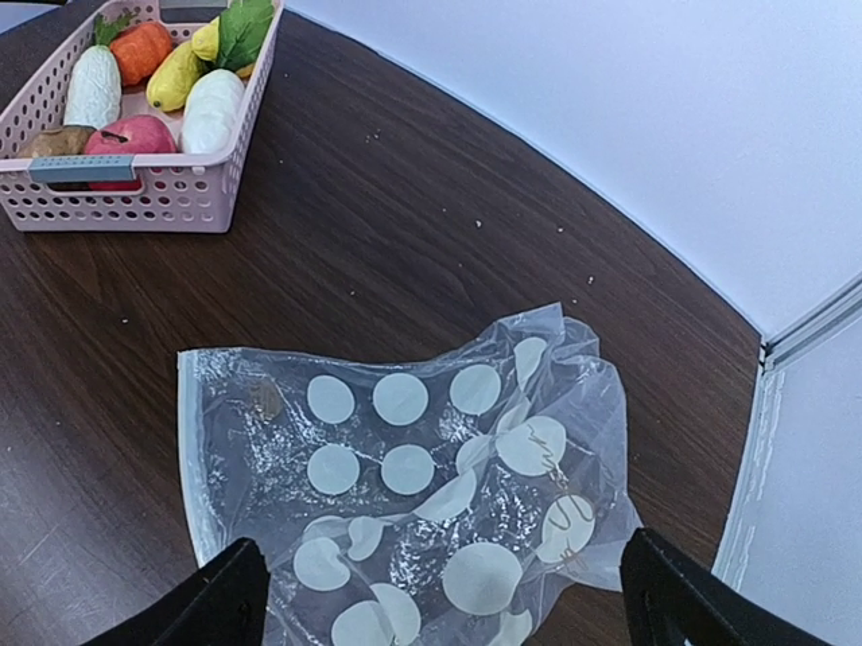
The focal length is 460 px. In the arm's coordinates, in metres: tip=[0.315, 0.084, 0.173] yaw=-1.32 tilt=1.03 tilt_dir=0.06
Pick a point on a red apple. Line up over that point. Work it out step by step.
Red apple: pixel (132, 135)
Spot straight below the gripper: (382, 574)
Error right in the picture ≈ -0.195 m
Error up in the picture ≈ 0.244 m
Picture right, in the arm's axes = (cos(yaw), sin(yaw)) = (cos(-1.32), sin(-1.32)) = (0.248, -0.969)
Picture up, in the arm's axes = (-sin(yaw), cos(yaw)) = (0.969, 0.248)
Move = error right × picture right + error up × picture up = -0.195 × (0.248, -0.969) + 0.244 × (0.969, 0.248) = (0.188, 0.249) m
New position = tip + move = (0.315, 0.084) + (0.188, 0.249) = (0.503, 0.333) m
Distance to move = √(0.188² + 0.249²) = 0.312 m
Already lined up (within 0.02 m)? 0.312 ≥ 0.02, so no
